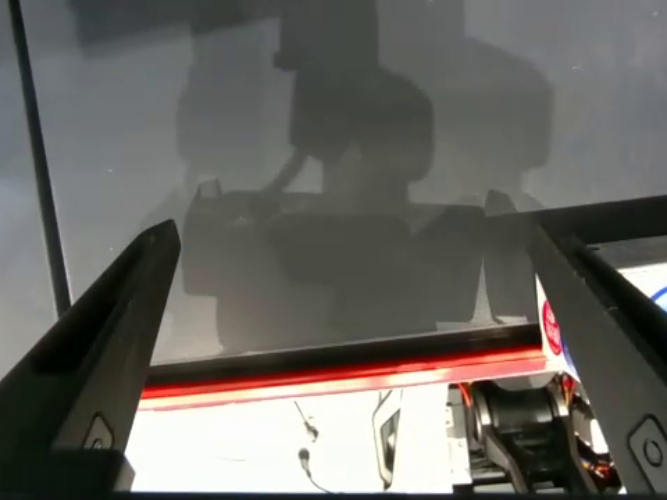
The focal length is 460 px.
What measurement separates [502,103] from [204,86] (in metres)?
0.105

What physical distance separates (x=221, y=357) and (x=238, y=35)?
0.118m

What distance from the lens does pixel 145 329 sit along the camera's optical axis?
105 mm

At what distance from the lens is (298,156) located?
165 millimetres

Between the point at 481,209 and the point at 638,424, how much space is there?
0.090 metres

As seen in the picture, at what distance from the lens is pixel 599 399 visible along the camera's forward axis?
0.097 m

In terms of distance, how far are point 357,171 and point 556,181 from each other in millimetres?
68

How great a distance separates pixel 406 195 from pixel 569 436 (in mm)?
772

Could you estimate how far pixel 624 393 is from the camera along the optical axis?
0.087 metres

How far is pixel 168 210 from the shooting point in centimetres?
16.8

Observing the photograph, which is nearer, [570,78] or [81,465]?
[81,465]

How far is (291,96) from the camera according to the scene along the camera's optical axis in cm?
16.5

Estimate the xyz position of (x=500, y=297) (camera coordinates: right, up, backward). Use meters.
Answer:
(0.058, -0.017, -0.161)

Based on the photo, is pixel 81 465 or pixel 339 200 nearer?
pixel 81 465

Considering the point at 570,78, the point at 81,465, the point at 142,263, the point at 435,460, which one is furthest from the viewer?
the point at 435,460

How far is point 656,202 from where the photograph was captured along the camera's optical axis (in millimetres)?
156

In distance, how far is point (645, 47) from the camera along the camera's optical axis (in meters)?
0.153

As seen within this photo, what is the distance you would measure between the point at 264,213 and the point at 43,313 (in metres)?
0.095

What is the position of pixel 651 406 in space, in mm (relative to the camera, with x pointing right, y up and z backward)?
(54, -27, -79)

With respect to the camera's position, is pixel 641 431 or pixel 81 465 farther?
pixel 641 431

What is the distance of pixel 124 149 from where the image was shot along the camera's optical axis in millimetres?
169

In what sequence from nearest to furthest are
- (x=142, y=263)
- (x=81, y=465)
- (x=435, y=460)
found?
(x=81, y=465) → (x=142, y=263) → (x=435, y=460)

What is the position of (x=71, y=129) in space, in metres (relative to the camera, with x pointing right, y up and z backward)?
(-0.099, 0.045, -0.170)
